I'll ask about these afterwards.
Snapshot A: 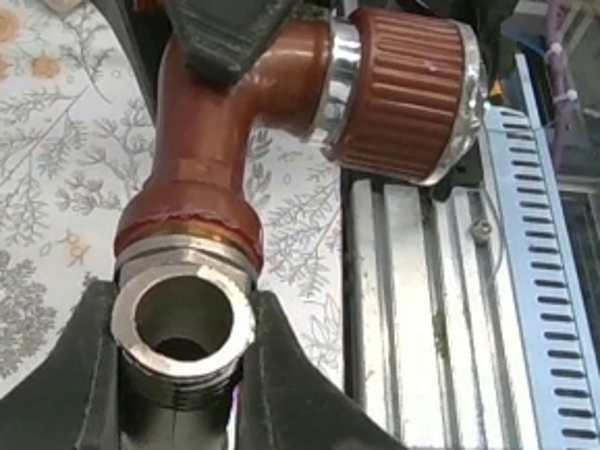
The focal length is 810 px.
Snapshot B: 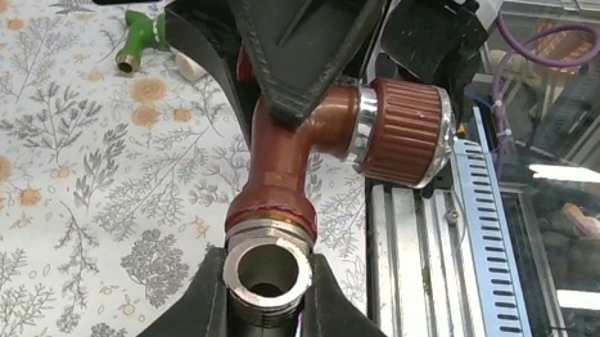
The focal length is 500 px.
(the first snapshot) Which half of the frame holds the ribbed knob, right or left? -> right
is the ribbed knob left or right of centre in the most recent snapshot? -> right
